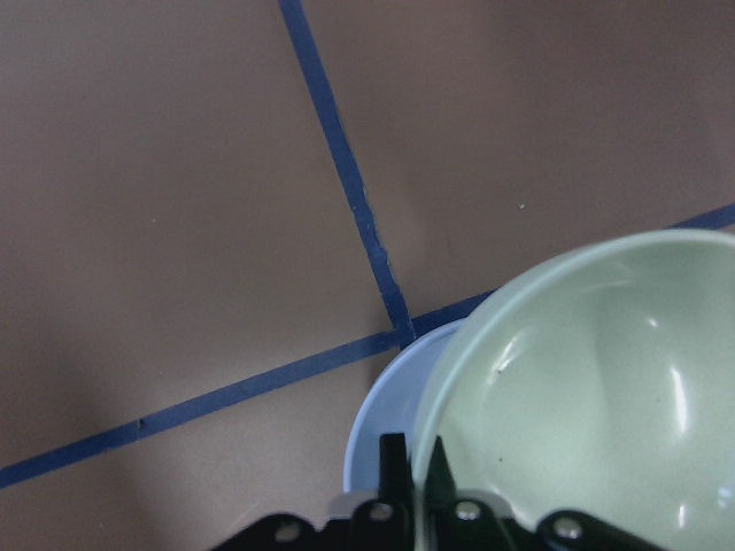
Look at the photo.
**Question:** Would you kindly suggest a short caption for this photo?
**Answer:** Gripper at a pale green bowl's rim

**Question:** From the camera's point of view, is the spot at pixel 574,71 or the green bowl located at 596,390 farther away?
**Answer:** spot at pixel 574,71

**Question:** Taking depth into account, what's the distance between the green bowl located at 596,390 and the spot at pixel 574,71? I need it in inches. Number only.
**Answer:** 6.2

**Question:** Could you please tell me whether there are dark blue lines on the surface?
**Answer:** Yes, dark blue lines cross the surface.

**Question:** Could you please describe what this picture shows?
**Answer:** A dark gripper is at the rim of a pale green bowl, with a light blue round object partly hidden beneath it, on a brownish surface crossed by dark blue lines.

